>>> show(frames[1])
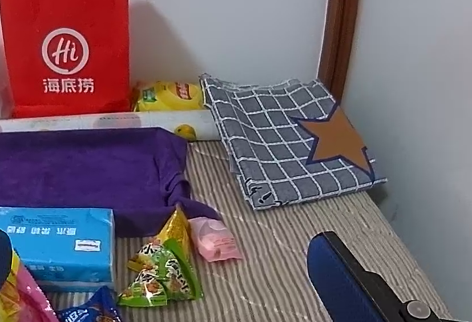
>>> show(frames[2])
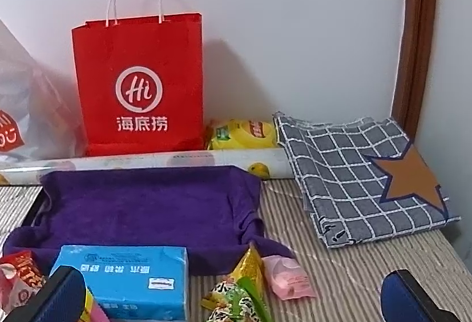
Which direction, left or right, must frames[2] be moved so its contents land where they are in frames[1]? left
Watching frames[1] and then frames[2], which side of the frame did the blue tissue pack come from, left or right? left
